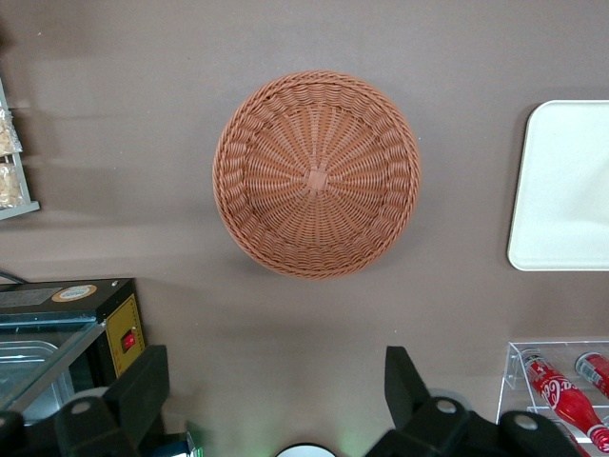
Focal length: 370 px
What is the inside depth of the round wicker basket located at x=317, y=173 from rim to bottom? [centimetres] 4.4 cm
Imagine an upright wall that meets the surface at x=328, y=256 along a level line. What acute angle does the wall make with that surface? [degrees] 40 deg
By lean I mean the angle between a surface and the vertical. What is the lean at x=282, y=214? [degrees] 87 deg
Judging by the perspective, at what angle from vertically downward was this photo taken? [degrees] 15 deg
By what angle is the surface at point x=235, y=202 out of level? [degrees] 60 deg
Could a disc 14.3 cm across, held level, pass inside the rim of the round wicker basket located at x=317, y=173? yep
